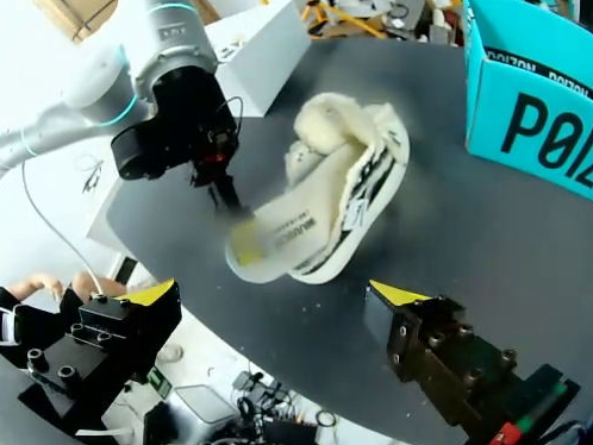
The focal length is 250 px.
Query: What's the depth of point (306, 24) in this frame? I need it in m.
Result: Approximately 1.765 m.
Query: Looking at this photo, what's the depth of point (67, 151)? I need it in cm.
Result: Approximately 90.6 cm.
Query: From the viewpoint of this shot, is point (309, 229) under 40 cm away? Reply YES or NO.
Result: YES.
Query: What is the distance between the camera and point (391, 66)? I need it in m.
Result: Approximately 0.406 m.
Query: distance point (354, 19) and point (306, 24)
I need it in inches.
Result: Approximately 18.2 in.
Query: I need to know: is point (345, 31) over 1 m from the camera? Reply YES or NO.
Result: YES.
